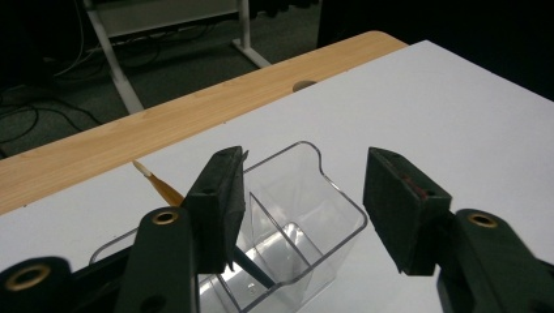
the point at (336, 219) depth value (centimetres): 18
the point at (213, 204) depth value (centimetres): 7
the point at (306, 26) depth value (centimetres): 212
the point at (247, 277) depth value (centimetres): 22
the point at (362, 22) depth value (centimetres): 111
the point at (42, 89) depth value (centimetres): 148
